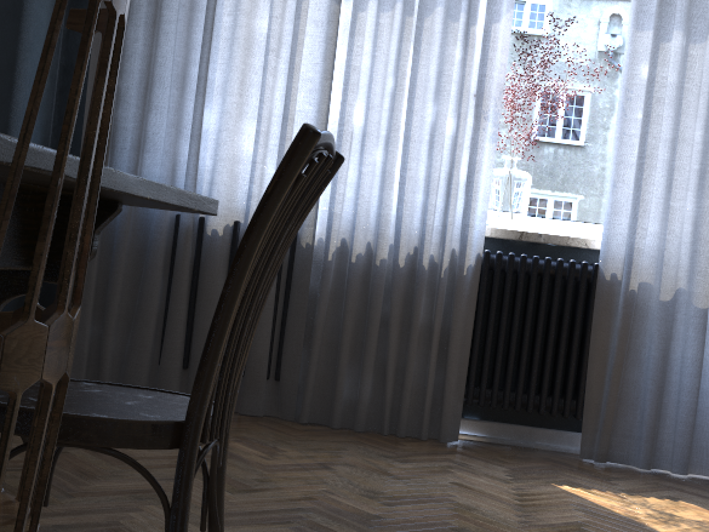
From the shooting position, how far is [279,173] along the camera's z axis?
1384 mm

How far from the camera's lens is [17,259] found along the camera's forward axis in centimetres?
174

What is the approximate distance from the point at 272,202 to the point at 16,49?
2927mm

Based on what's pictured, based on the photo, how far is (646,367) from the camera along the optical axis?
3.98 m

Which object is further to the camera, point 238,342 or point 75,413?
point 238,342

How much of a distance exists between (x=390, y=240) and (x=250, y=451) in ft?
3.52

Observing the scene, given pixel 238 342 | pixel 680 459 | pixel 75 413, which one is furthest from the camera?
pixel 680 459

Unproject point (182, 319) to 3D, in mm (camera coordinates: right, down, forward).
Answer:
(-666, 207, 4161)

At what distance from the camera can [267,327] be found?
4105mm

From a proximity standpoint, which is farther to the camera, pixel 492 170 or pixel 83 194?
pixel 492 170

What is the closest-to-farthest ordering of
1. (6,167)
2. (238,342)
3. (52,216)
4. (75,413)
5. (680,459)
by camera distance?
(52,216), (6,167), (75,413), (238,342), (680,459)

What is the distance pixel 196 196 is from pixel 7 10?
2396 mm

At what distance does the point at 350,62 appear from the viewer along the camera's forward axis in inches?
160

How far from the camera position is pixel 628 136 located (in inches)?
157

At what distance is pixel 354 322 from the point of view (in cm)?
408

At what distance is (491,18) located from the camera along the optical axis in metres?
4.02

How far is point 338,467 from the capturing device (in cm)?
333

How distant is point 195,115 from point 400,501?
187cm

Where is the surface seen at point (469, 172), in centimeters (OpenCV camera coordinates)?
(43, -35, 402)

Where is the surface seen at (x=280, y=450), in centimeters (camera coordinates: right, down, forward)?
(-24, 60, 350)

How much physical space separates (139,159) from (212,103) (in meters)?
0.36

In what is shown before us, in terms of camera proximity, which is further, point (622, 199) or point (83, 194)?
point (622, 199)

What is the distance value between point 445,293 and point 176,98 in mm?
1279
